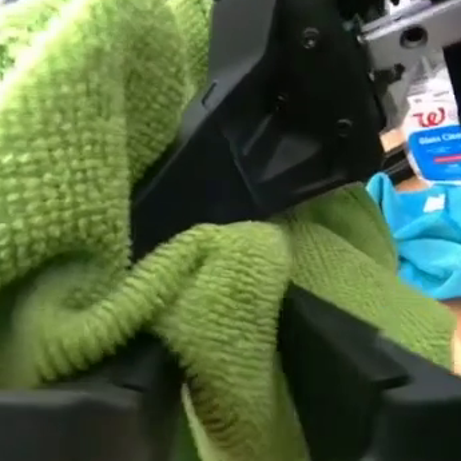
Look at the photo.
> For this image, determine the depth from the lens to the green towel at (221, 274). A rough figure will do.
8 centimeters.
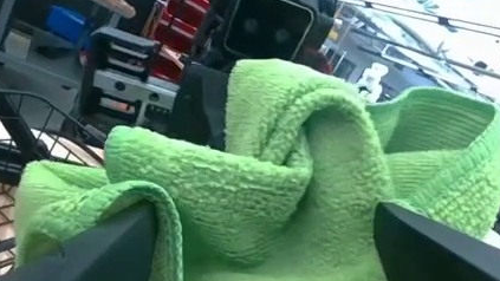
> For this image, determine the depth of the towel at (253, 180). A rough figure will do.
10 centimeters.
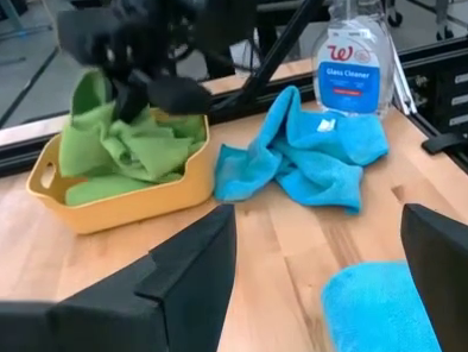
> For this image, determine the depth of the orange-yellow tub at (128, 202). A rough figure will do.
42 centimeters.
